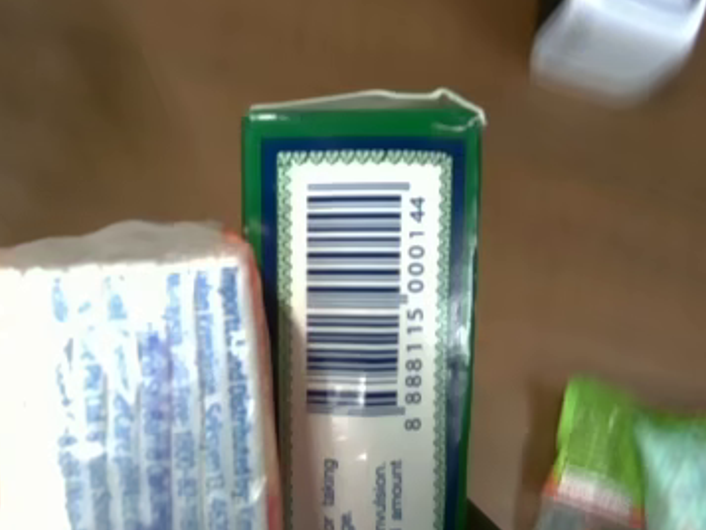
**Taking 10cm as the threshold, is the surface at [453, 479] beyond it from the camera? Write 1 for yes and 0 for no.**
0

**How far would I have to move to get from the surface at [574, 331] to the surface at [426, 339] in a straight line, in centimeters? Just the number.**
37.2

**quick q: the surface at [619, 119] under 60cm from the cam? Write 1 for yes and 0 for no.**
1

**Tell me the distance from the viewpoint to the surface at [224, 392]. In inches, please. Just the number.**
2.3

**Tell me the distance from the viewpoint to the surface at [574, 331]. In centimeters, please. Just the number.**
41.8

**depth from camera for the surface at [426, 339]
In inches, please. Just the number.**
2.8

